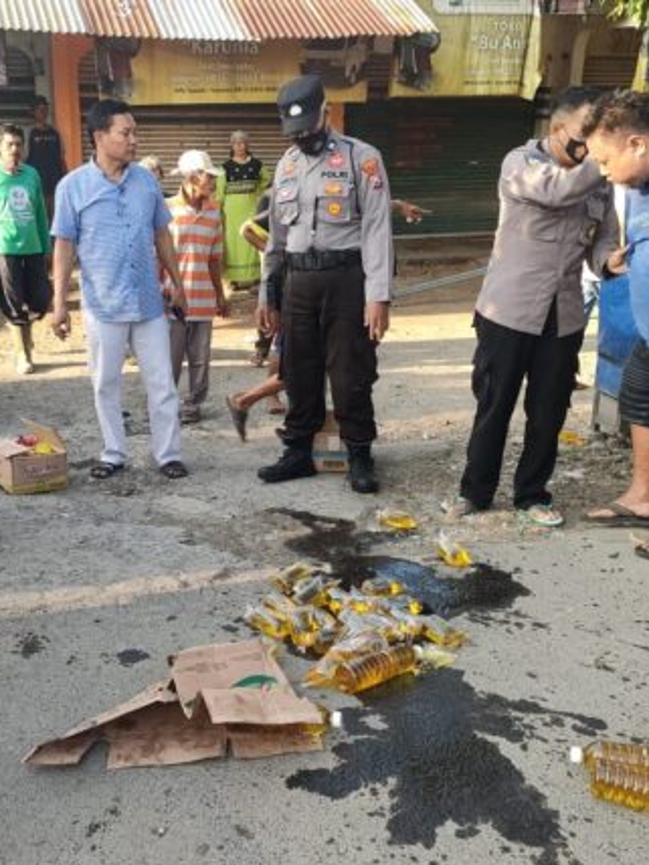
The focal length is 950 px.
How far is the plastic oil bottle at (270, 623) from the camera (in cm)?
360.0
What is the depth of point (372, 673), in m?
3.23
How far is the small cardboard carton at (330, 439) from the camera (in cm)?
541.8
